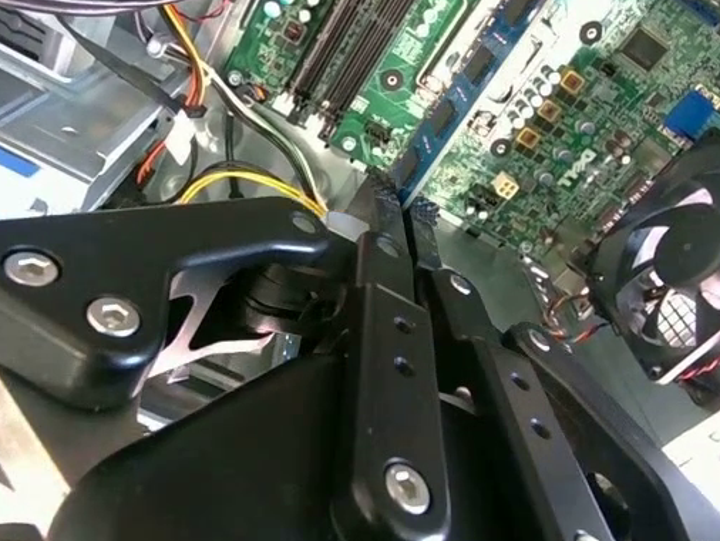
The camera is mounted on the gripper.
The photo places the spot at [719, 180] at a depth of 0.253 metres.
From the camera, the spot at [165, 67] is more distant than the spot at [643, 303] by 0.051 metres.
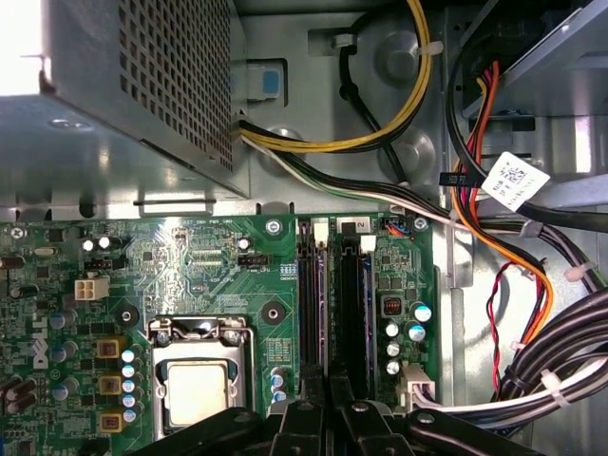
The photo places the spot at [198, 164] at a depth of 0.113 metres.
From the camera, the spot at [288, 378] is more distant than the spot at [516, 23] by 0.061 metres.
